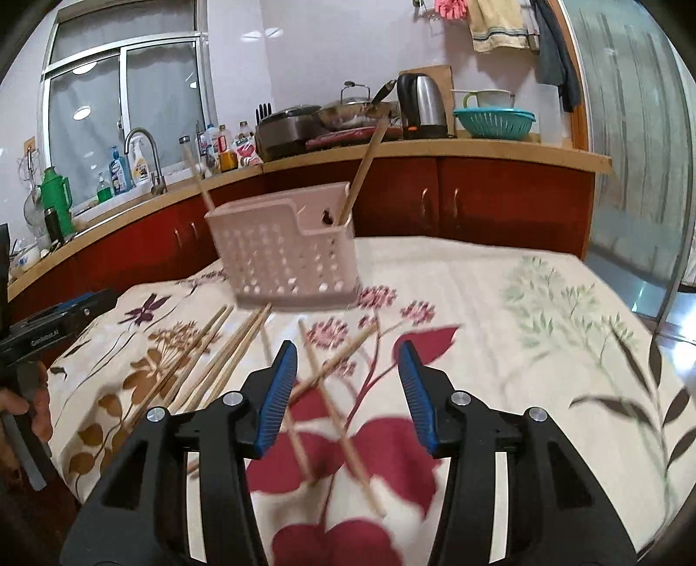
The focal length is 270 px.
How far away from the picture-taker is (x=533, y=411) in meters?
0.065

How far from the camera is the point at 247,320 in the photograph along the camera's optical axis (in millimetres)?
338

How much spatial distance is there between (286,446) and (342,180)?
0.736m

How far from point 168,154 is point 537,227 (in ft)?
5.767

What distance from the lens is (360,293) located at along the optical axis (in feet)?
1.190

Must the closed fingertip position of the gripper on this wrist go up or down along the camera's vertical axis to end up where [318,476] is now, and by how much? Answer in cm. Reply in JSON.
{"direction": "down", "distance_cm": 10.3}

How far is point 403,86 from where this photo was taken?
24.45 inches

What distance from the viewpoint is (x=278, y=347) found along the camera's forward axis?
11.38 inches

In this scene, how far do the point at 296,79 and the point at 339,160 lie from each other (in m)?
1.073

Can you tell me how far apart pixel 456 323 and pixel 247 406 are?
0.838 ft

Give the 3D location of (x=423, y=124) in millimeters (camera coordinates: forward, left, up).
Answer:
(677, -219, 462)

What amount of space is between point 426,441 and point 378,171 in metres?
0.697

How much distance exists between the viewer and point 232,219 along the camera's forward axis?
11.67 inches

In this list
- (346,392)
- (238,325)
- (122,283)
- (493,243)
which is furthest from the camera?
(122,283)

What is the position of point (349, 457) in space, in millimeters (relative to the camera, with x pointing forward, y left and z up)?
(164, -1, -127)

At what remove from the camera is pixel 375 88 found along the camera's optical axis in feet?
3.483

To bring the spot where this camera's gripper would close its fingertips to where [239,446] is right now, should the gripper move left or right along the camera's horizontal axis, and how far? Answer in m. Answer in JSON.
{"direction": "left", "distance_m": 0.033}

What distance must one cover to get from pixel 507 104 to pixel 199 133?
1.427 meters

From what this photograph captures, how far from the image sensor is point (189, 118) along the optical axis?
1218mm

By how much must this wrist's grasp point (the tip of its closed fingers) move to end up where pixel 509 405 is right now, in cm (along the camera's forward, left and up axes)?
(4.6, -13.1, -6.6)

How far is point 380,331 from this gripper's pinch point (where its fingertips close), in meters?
0.167

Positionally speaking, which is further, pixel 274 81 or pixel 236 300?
pixel 274 81

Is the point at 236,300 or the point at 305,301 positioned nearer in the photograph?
the point at 305,301

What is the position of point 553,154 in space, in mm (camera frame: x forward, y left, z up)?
(378, -412, 255)

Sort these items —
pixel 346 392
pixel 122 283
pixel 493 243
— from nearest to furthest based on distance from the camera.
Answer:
pixel 346 392 < pixel 493 243 < pixel 122 283

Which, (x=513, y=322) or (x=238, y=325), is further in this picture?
(x=238, y=325)

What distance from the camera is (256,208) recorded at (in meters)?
0.282
